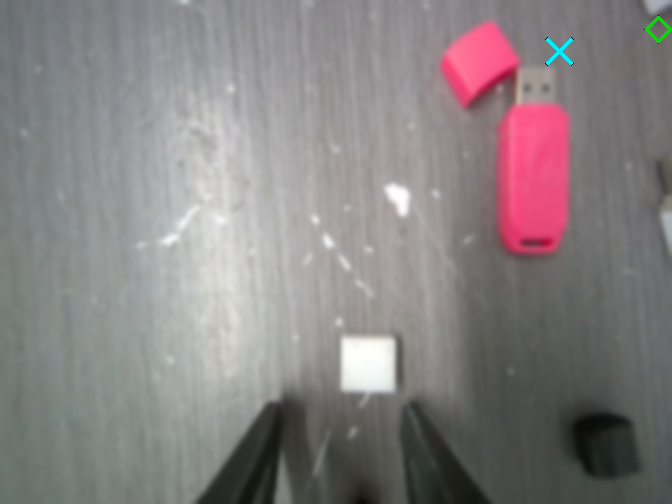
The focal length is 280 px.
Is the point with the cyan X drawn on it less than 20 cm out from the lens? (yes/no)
Yes
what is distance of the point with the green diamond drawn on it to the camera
It's about 9 cm away.
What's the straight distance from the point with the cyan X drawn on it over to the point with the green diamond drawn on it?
Around 3 cm, point to point.
